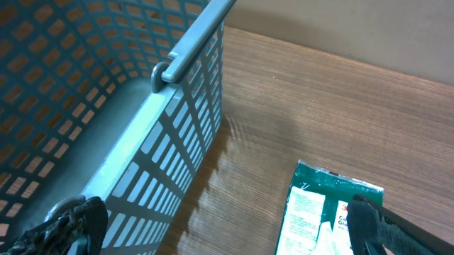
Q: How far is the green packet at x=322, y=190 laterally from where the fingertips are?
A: 151 mm right, roughly.
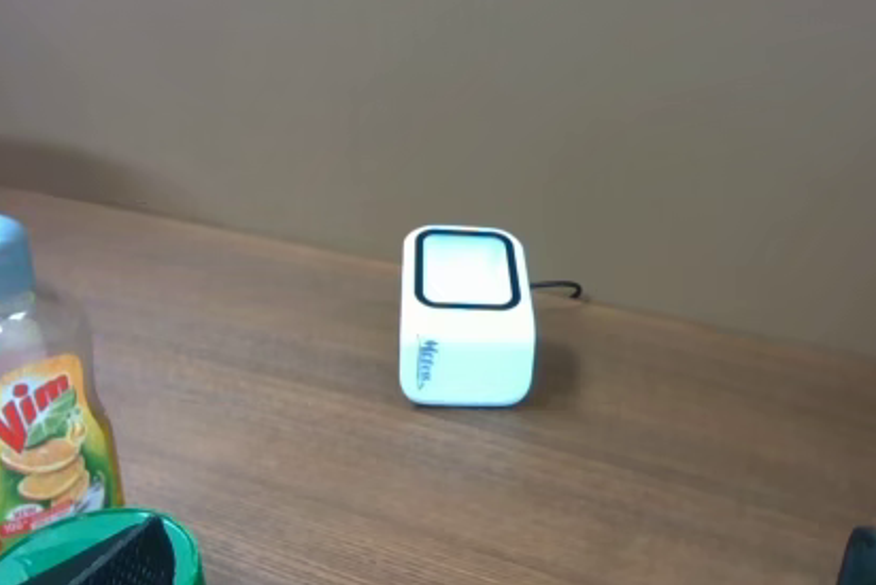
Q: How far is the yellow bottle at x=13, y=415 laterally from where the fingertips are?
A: 193 mm left, roughly.
